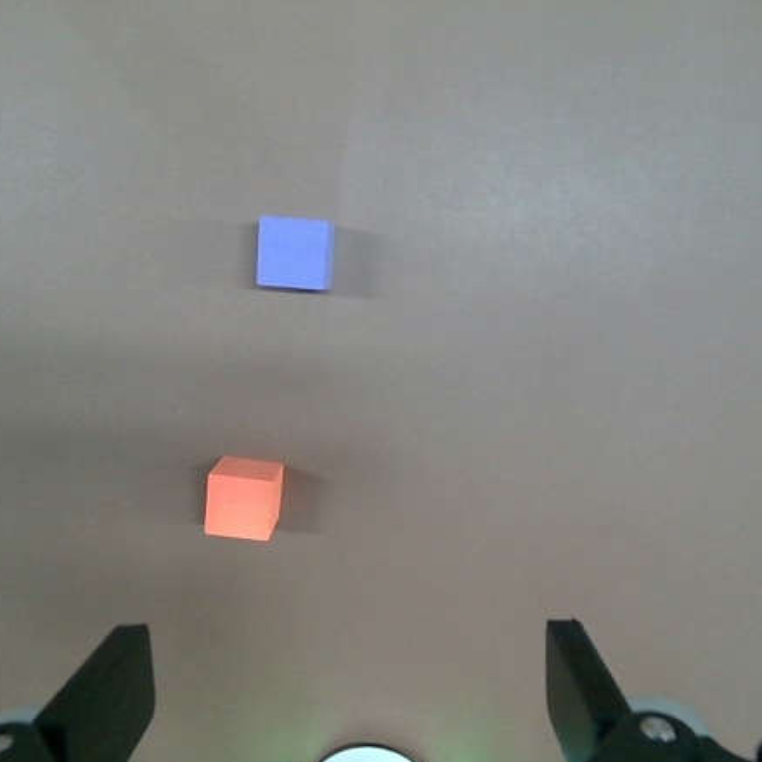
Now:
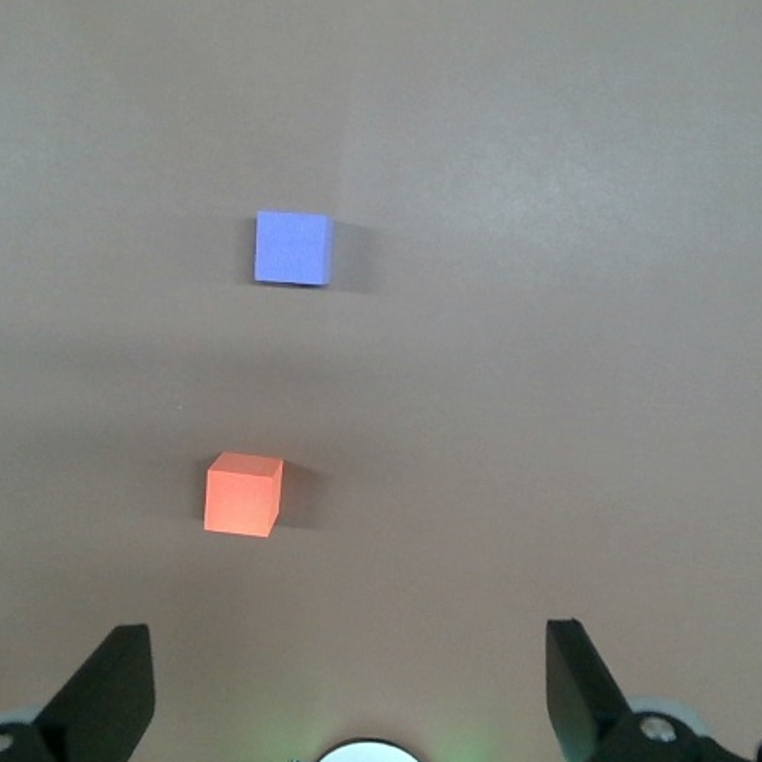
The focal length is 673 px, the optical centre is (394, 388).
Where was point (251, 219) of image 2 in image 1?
[254, 224]
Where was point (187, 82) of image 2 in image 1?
[190, 87]
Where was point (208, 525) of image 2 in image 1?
[208, 529]
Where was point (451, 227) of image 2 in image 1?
[452, 233]
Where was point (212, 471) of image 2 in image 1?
[212, 476]
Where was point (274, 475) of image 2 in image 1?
[275, 479]
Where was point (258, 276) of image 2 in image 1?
[260, 281]
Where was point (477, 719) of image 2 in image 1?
[476, 723]
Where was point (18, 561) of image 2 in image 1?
[18, 565]
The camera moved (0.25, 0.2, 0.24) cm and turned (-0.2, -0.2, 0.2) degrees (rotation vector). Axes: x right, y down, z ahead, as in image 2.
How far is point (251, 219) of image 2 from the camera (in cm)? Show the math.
In image 1: (254, 224)
Lens distortion: small
With the camera's turn undone = (254, 224) rotated by (0.2, 0.2, -0.2) degrees = (256, 222)
Shift in x = 256 − 251 = 5 px, too small to triangulate
Depth ≈ 63.6 cm
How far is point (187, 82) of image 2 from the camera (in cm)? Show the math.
In image 1: (190, 87)
Lens distortion: small
With the camera's turn undone = (190, 87) rotated by (0.2, 0.2, -0.2) degrees = (191, 85)
Shift in x = 191 − 187 = 4 px, too small to triangulate
Depth ≈ 61.3 cm
